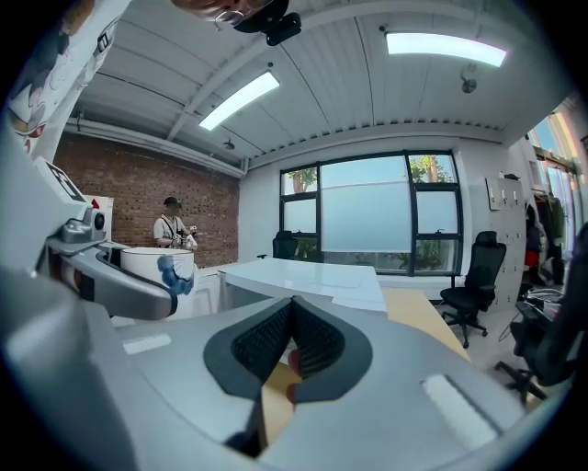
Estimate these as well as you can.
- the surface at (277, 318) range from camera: 8 cm
